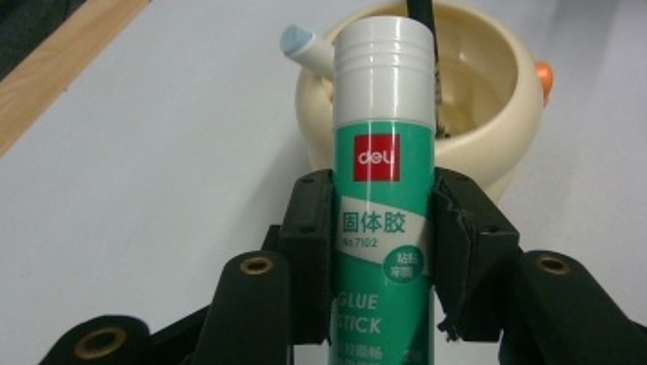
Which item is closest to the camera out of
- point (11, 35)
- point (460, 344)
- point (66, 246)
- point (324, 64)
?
point (324, 64)

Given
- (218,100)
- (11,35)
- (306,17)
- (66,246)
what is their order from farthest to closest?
(11,35), (306,17), (218,100), (66,246)

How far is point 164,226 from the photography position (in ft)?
0.834

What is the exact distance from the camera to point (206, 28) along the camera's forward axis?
1.136 ft

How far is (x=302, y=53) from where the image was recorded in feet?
0.470

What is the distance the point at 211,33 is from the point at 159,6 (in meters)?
0.073

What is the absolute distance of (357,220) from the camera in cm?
8.2

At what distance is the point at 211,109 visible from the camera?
0.977 feet

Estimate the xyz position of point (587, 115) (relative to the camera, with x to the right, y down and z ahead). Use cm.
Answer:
(17.5, -4.4, 25.1)

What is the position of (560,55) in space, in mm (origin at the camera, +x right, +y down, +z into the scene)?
(173, -93, 279)

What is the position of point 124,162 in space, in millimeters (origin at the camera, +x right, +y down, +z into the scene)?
(-140, -14, 284)

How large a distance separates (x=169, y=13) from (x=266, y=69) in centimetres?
12.6

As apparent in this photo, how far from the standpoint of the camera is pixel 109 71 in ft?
1.097

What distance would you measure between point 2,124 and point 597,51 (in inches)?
18.87

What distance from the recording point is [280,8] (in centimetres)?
34.6

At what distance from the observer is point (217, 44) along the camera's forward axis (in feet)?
1.095

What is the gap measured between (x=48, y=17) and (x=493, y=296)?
1864 mm

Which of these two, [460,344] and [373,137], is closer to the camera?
[373,137]

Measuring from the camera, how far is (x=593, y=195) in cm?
22.4

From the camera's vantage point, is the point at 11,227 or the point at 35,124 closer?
the point at 11,227

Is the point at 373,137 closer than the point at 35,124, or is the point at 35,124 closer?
the point at 373,137

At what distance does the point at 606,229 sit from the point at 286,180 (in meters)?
0.191
